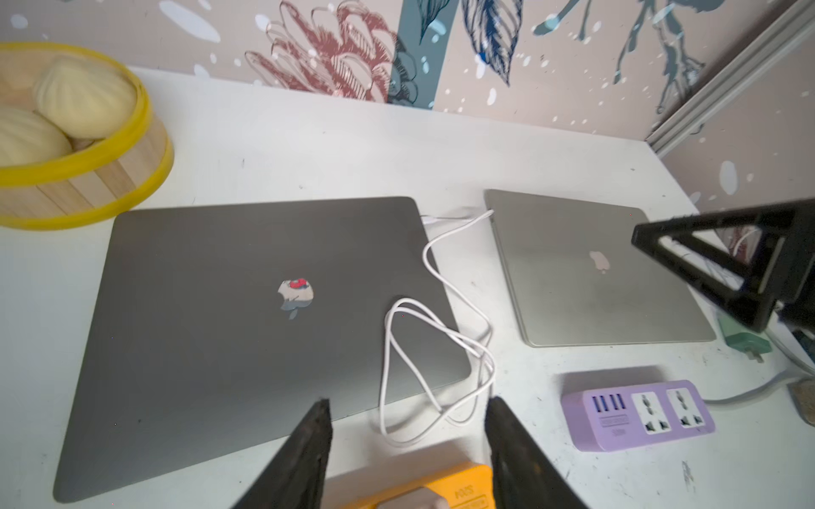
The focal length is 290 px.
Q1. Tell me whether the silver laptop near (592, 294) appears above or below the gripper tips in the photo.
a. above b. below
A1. a.

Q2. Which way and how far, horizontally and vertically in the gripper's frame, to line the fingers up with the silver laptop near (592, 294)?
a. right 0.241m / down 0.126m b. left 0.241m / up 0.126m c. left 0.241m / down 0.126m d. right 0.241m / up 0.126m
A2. a.

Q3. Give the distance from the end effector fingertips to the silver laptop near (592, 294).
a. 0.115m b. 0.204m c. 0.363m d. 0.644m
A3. c.

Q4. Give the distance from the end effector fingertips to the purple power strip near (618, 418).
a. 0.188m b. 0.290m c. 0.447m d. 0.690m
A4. b.

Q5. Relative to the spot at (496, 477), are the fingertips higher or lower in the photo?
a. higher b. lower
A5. a.

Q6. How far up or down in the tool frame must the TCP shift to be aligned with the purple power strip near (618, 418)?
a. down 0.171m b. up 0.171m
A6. a.

